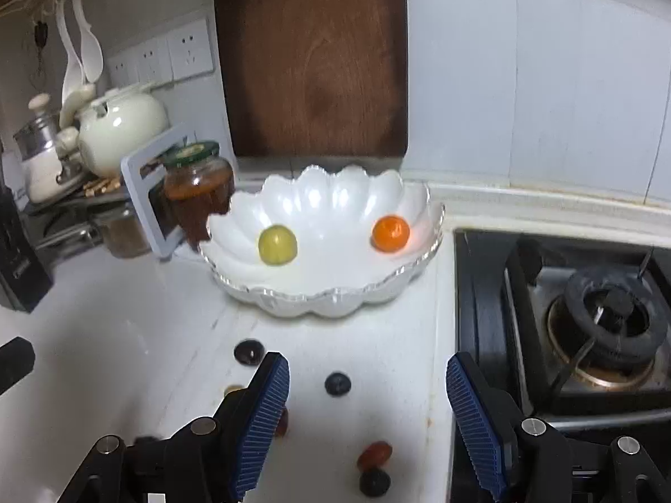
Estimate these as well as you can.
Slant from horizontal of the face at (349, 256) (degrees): 1°
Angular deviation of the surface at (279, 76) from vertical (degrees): 1°
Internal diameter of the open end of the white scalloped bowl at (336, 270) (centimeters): 26.7 centimeters
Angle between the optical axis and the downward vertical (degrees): 55°
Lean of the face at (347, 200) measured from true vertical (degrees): 42°
